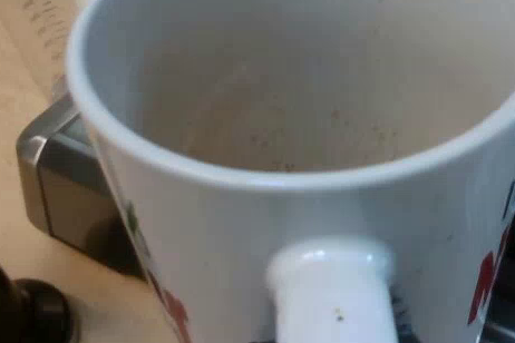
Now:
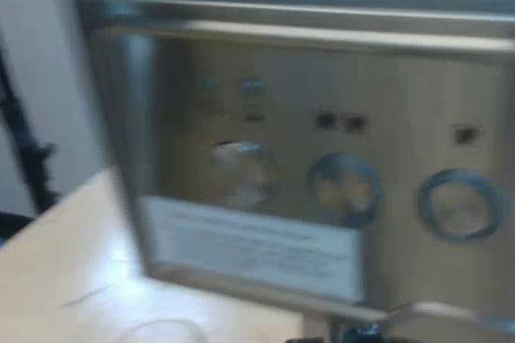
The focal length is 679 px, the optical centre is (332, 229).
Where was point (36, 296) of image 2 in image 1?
out of view
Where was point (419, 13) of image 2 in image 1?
out of view
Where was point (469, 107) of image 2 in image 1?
out of view
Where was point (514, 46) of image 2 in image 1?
out of view
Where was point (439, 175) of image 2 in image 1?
out of view
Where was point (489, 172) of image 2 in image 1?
out of view
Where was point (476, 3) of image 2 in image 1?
out of view
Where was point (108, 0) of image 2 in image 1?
out of view
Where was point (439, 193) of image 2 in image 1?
out of view
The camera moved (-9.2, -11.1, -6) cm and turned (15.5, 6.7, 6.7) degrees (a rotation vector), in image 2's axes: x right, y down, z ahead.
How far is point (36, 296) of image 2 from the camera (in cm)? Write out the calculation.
In image 1: out of view, so can't triangulate
Estimated depth: about 58.9 cm
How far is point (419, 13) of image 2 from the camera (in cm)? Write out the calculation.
In image 1: out of view, so can't triangulate
Estimated depth: about 14.3 cm
